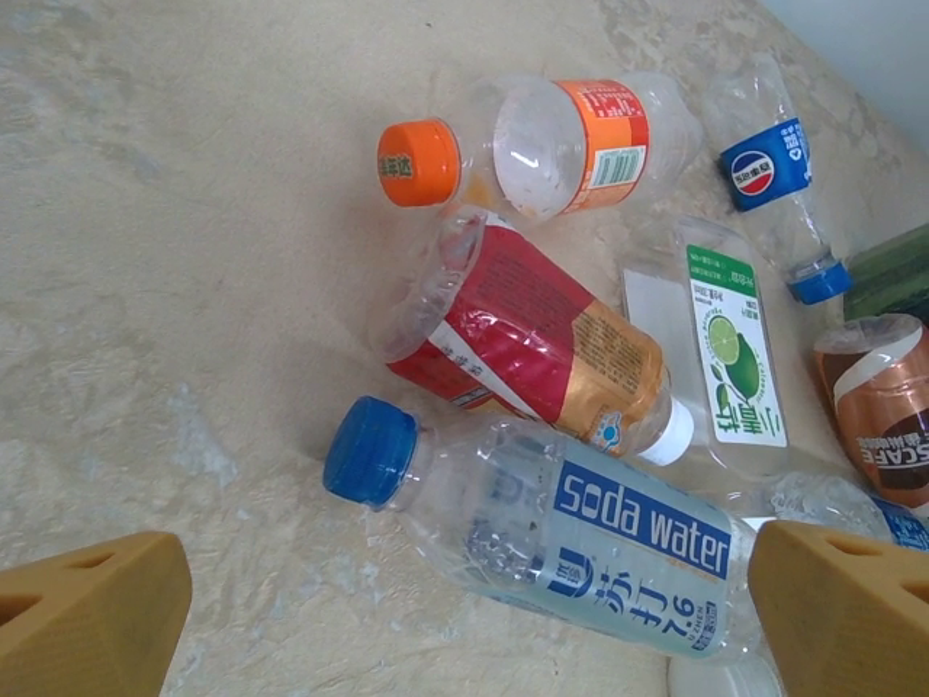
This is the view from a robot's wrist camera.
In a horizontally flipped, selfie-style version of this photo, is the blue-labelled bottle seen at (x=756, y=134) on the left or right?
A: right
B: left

B

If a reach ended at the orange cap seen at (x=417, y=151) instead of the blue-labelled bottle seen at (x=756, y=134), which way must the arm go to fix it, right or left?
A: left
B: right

B

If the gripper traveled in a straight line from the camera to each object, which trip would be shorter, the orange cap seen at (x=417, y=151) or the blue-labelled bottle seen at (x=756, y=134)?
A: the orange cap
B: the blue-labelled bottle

A

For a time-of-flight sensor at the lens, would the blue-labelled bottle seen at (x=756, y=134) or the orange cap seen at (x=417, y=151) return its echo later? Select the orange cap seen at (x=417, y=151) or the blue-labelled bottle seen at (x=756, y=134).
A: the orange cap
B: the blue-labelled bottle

B

